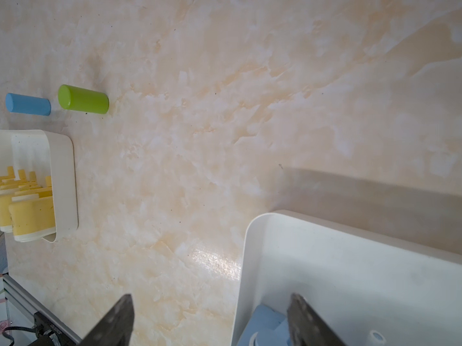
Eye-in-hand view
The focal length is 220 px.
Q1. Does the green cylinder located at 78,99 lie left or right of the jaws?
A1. Left!

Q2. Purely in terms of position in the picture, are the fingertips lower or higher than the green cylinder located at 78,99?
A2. The fingertips are lower in the picture.

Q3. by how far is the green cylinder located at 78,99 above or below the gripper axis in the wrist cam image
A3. Approximately 5.6 cm up.

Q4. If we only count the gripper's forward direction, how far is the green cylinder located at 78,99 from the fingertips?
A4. Roughly 24.5 cm.

